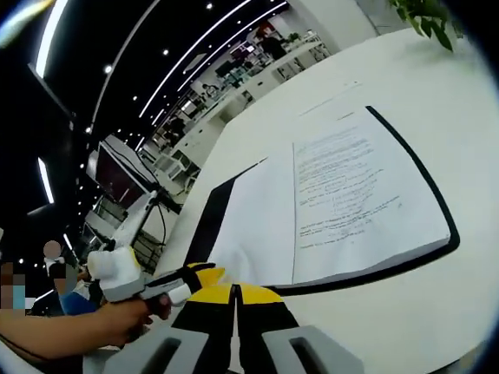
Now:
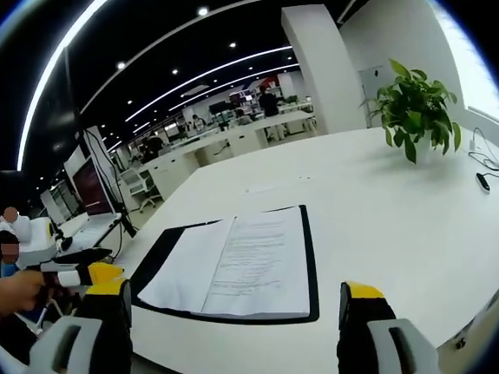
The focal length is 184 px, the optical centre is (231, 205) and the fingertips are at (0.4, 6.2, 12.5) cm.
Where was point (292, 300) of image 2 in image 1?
[426, 220]
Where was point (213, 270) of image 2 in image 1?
[292, 213]
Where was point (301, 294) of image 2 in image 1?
[433, 208]
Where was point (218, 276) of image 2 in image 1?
[302, 219]
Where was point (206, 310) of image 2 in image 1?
[301, 276]
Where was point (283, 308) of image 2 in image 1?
[418, 237]
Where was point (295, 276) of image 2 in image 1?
[412, 184]
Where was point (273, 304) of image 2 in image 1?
[403, 235]
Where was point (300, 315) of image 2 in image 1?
[442, 241]
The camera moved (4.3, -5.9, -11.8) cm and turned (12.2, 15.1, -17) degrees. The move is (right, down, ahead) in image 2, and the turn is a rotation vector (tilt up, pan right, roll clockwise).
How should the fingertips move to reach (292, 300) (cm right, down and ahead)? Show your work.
Same point in image 1: (426, 220)
Lens distortion: too large to triangulate
Depth by eye ≈ 24.8 cm
Right of the camera ≈ 9.4 cm
Down from the camera ≈ 14.8 cm
Offset = (right, down, depth) - fingertips = (9.4, 14.8, 24.8) - (0.4, 6.2, 12.5) = (9.0, 8.6, 12.3) cm
Would the fingertips close on that exact spot? no
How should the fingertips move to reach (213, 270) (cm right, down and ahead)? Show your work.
Same point in image 1: (292, 213)
Lens distortion: too large to triangulate
Depth by eye ≈ 37.5 cm
Right of the camera ≈ -3.8 cm
Down from the camera ≈ 13.8 cm
Offset = (right, down, depth) - fingertips = (-3.8, 13.8, 37.5) - (0.4, 6.2, 12.5) = (-4.2, 7.6, 25.0) cm
Would the fingertips close on that exact spot? no
